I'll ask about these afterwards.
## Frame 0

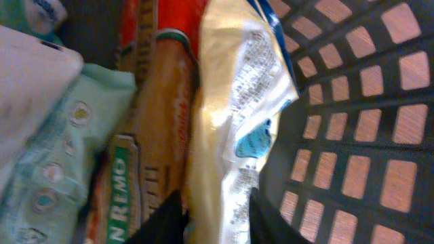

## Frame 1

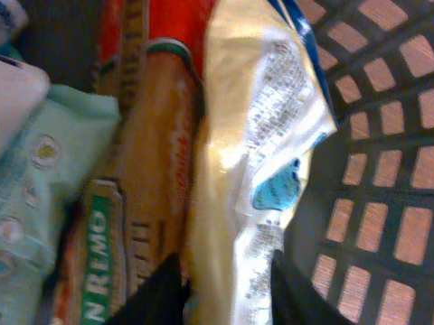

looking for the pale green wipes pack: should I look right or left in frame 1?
left

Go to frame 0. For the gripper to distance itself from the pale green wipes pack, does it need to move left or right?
right

